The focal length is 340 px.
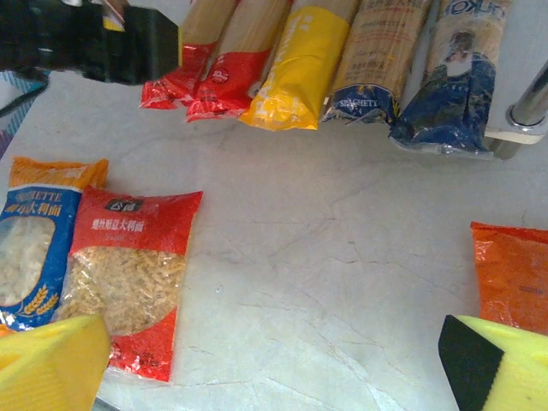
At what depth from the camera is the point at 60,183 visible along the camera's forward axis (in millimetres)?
468

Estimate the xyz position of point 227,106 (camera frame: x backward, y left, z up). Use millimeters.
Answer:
(-367, 46, 109)

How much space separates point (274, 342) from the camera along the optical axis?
14.26 inches

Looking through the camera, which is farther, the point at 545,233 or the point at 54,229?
the point at 54,229

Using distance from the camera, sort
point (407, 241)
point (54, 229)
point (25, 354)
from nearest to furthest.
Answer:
point (25, 354)
point (407, 241)
point (54, 229)

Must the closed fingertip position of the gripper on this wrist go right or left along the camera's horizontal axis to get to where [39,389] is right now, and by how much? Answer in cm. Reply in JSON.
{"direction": "left", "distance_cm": 4.8}

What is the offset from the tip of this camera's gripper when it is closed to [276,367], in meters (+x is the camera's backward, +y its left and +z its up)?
(-0.260, -0.006, -0.135)

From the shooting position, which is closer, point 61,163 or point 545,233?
point 545,233

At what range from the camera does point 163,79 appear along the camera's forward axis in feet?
1.272

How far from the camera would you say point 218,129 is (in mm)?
487

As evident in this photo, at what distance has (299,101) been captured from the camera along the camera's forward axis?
1.117 feet

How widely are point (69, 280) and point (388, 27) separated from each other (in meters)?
0.477

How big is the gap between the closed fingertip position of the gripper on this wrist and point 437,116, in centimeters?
27.2

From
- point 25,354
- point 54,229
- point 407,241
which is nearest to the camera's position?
point 25,354

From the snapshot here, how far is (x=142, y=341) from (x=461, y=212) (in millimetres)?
377

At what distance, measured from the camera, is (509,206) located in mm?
340

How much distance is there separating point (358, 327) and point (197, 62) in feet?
1.156

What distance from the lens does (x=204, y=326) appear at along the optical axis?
391 mm

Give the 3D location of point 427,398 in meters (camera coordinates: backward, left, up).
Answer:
(-0.305, -0.145, -0.176)

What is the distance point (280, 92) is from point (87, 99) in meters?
0.433

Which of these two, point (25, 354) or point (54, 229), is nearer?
point (25, 354)

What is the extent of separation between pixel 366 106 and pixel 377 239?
0.142 metres

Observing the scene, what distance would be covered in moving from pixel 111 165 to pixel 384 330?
45.2cm

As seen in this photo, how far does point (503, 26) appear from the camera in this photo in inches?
12.24

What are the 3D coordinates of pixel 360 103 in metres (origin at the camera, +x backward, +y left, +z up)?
(-0.320, -0.086, 0.099)

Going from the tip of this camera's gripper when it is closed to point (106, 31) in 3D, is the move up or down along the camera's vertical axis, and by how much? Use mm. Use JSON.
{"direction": "up", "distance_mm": 176}

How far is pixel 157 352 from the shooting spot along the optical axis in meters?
0.376
